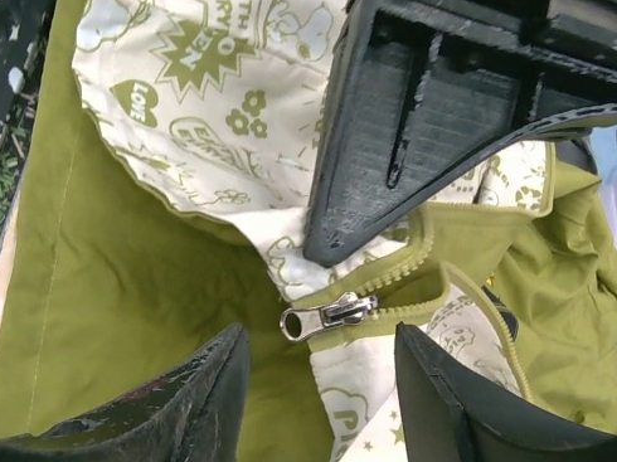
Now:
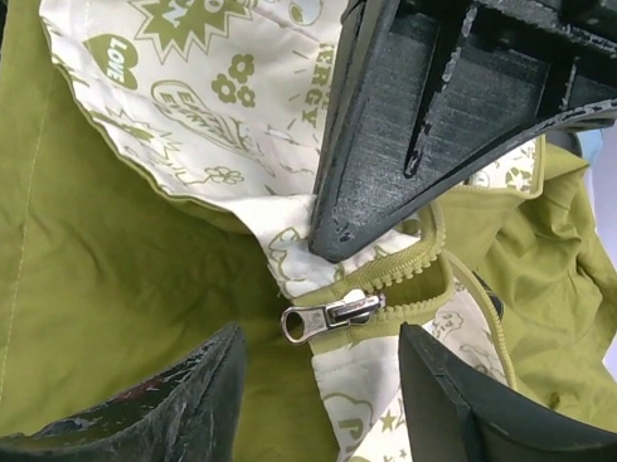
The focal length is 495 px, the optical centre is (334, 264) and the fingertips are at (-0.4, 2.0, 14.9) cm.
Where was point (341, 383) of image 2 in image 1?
[337, 378]
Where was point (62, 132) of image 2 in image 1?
[90, 164]
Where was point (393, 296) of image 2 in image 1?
[392, 302]
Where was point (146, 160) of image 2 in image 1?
[162, 185]
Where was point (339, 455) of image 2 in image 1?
[334, 443]
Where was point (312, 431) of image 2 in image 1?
[314, 426]
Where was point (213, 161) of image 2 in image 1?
[223, 185]
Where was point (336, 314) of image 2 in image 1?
[331, 314]
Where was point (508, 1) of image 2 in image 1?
[469, 28]
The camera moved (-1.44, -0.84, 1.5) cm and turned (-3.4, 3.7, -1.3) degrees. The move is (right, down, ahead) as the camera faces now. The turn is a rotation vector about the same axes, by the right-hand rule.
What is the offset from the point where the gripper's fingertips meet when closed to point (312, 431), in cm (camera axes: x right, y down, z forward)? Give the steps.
Same point in image 1: (314, 426)
Lens distortion: small
With the camera's turn undone = (314, 426) rotated by (3.4, -3.7, 1.3) degrees = (279, 394)
Parallax in y = 394 − 431 = -37 px
Pixels from centre = 394 − 264 = 130 px
Depth = (focal length × move down − pixels from centre × move ahead) / parallax = (495 × (-0.84) − 130 × 1.5) / (-37) = (-415.8 − 195) / (-37) = -610.8 / (-37) = 16.5 cm
Right of the camera = (x − centre x) × depth / focal length = (312 − 334) × 16.5 / 495 = -0.7 cm
Down from the camera = (y − centre y) × depth / focal length = (431 − 264) × 16.5 / 495 = 5.6 cm
Offset = (right, down, depth) − fingertips = (-0.7, 5.6, 16.5) − (-0.4, 2.0, 14.9) = (-0.3, 3.6, 1.6) cm
Would the fingertips close on that exact spot? no
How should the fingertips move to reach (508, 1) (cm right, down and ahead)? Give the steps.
Same point in image 1: (469, 28)
Lens distortion: small
With the camera's turn undone = (469, 28) rotated by (3.4, -3.7, 1.3) degrees = (444, -2)
Parallax in x = 444 − 508 = -64 px
Pixels from centre = 444 − 334 = 110 px
Depth = (focal length × move right − pixels from centre × move ahead) / parallax = (495 × (-1.44) − 110 × 1.5) / (-64) = (-712.8 − 165) / (-64) = -877.8 / (-64) = 13.7 cm
Right of the camera = (x − centre x) × depth / focal length = (508 − 334) × 13.7 / 495 = 4.8 cm
Down from the camera = (y − centre y) × depth / focal length = (1 − 264) × 13.7 / 495 = -7.3 cm
Offset = (right, down, depth) − fingertips = (4.8, -7.3, 13.7) − (-0.4, 2.0, 14.9) = (5.2, -9.3, -1.2) cm
Would the fingertips close on that exact spot? no
